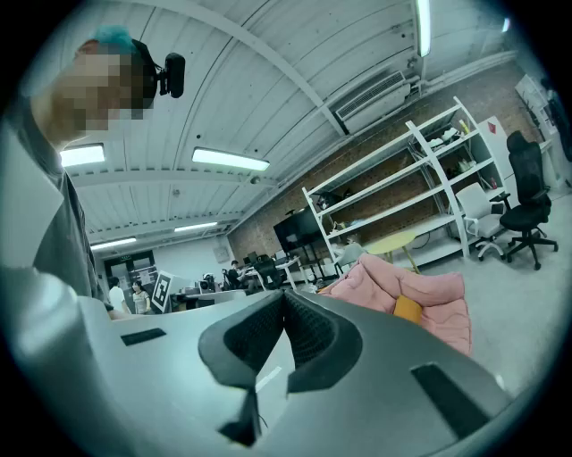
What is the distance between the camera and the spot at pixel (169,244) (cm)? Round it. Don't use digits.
four hundred one centimetres
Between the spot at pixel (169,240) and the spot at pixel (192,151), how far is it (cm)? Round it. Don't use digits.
four hundred centimetres
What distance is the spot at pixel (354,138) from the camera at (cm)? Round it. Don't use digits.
two hundred twenty-five centimetres
